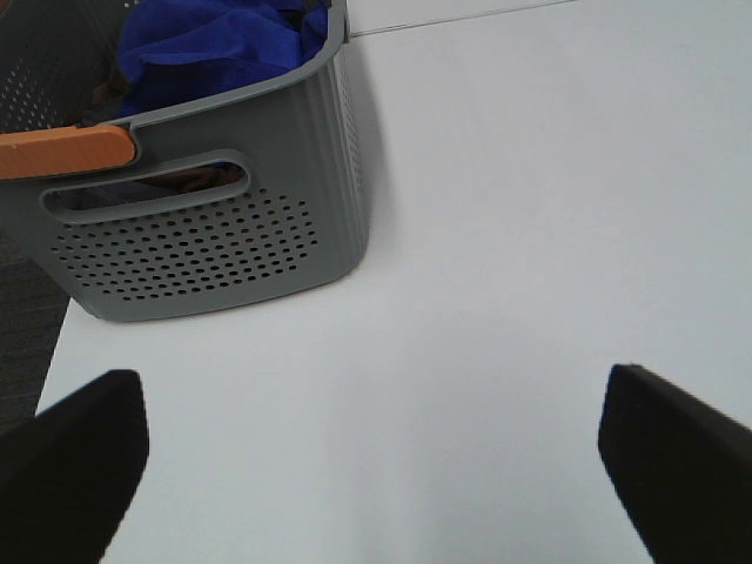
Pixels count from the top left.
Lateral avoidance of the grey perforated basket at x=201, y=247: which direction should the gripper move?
right
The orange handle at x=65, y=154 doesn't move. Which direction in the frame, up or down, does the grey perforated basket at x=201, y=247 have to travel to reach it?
up
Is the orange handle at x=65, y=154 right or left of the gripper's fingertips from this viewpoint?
left
